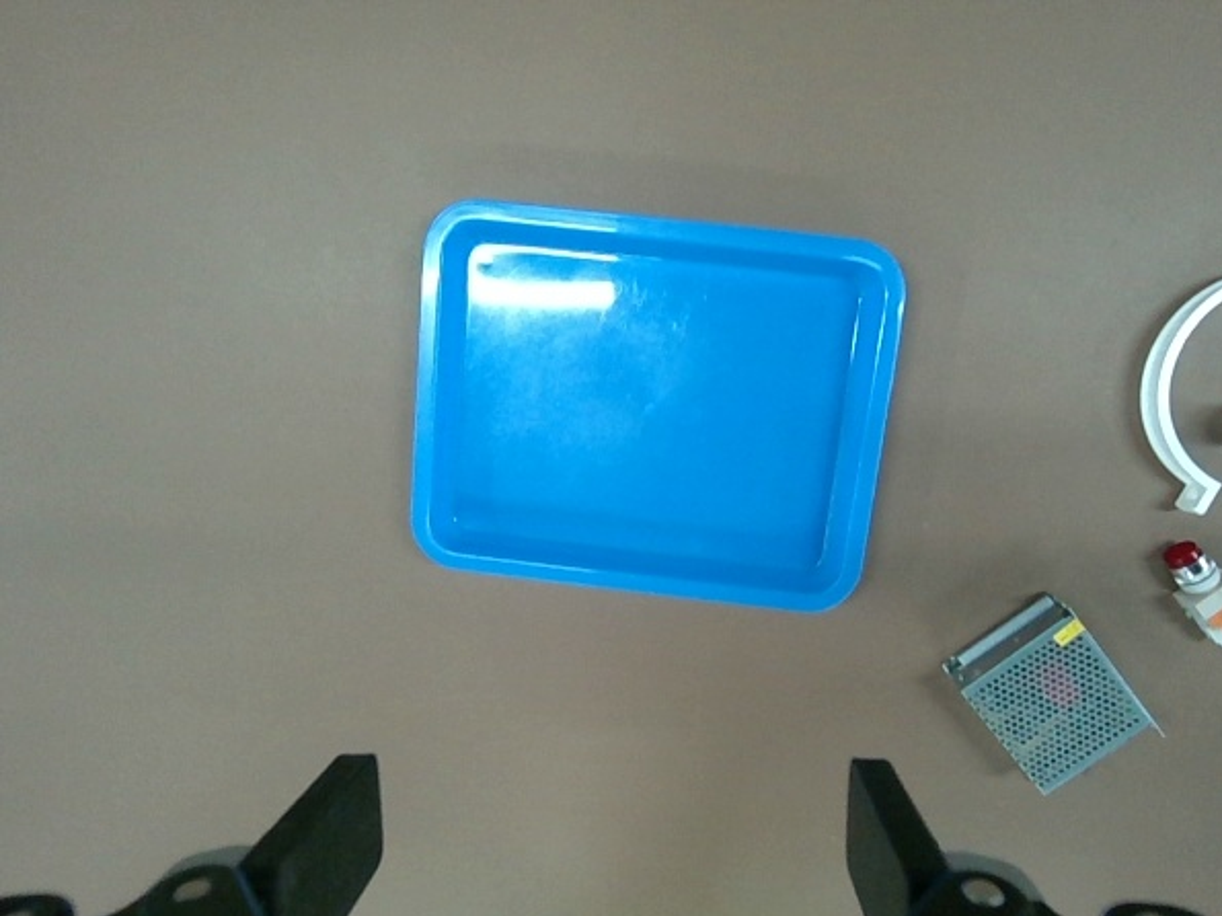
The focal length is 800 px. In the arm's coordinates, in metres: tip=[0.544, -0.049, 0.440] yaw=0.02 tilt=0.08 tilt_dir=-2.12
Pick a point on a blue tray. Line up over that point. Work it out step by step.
Blue tray: pixel (654, 399)
Going straight down, the gripper lands at: (676, 491)
Error right in the picture ~ -0.016 m
Error up in the picture ~ 0.069 m
Picture right, in the arm's axes = (cos(yaw), sin(yaw)) = (cos(0.02), sin(0.02)) = (1.000, 0.020)
Picture up, in the arm's axes = (-sin(yaw), cos(yaw)) = (-0.020, 1.000)
Move = error right * picture right + error up * picture up = -0.016 * (1.000, 0.020) + 0.069 * (-0.020, 1.000) = (-0.017, 0.069) m
Target = tip + move = (0.544, -0.049) + (-0.017, 0.069) = (0.527, 0.020) m
Distance to move = sqrt((-0.017)**2 + 0.069**2) = 0.071 m
Already lined up (within 0.02 m)? 0.071 >= 0.02, so no
